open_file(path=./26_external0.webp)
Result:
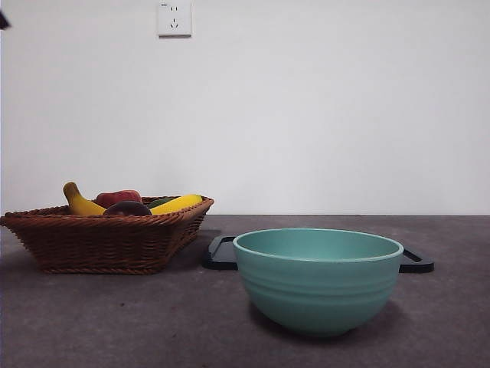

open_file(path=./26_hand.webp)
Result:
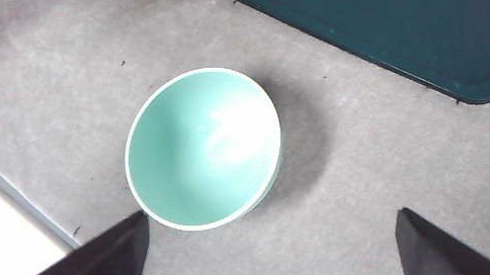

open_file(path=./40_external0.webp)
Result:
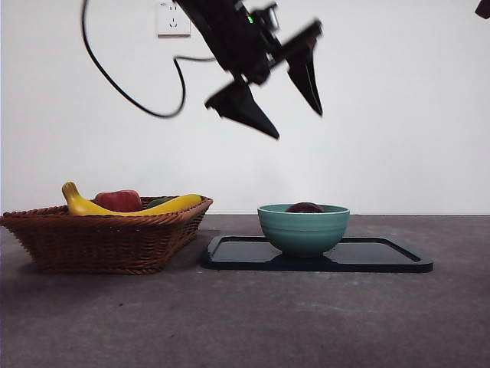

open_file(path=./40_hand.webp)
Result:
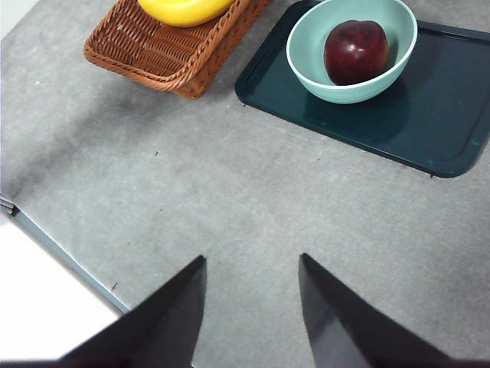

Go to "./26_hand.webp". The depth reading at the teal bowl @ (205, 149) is 0.387 metres.
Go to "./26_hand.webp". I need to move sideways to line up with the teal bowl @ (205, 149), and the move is 0.058 metres left.
